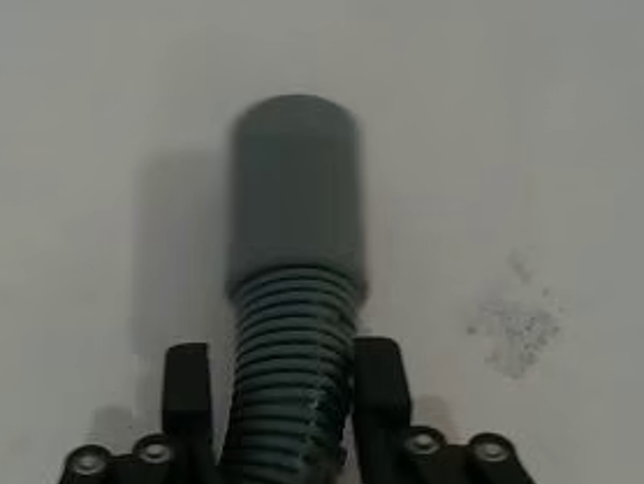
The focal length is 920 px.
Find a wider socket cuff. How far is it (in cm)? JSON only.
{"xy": [295, 191], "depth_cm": 18.0}
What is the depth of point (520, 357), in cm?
17.8
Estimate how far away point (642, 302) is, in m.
0.181
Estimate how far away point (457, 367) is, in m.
0.177
